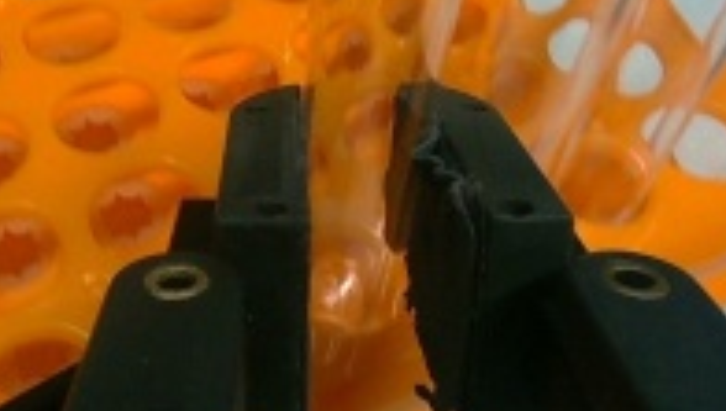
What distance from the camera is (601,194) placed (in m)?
0.125

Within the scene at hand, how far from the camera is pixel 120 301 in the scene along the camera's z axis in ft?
0.222

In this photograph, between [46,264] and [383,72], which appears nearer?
[383,72]

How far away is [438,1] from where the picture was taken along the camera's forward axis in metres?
0.065

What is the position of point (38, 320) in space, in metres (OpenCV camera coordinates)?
(-0.045, 0.016, 0.110)

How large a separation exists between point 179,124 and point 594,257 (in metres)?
0.079

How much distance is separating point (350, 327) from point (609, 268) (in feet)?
0.098

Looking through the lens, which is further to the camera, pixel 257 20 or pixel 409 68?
pixel 257 20

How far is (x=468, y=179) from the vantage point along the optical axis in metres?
0.081

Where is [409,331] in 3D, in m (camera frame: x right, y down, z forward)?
(0.005, 0.014, 0.094)

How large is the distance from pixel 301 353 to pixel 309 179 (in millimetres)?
17

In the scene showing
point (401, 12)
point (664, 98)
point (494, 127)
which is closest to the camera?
point (401, 12)

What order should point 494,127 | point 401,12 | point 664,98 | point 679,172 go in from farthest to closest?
point 679,172
point 664,98
point 494,127
point 401,12

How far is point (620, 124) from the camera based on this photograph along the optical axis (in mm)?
116

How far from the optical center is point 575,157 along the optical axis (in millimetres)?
116

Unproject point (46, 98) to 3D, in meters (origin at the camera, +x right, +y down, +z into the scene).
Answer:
(-0.055, -0.019, 0.135)

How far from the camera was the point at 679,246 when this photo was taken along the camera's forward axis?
0.131 meters

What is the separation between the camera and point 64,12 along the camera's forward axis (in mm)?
149

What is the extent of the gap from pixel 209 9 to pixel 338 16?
9.7 cm

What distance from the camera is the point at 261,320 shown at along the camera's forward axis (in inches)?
3.11

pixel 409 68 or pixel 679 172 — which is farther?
pixel 679 172

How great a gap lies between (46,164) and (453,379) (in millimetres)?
77
